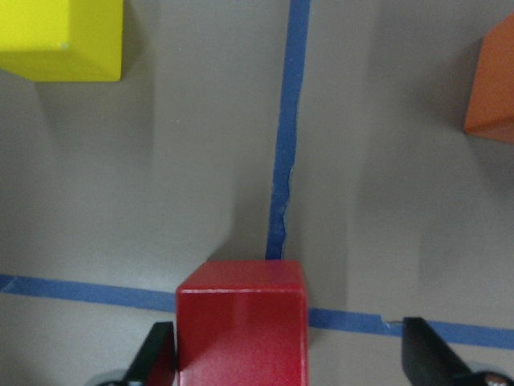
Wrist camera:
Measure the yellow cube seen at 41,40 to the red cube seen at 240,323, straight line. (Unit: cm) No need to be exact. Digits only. 13
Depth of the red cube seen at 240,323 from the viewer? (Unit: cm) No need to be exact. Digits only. 14
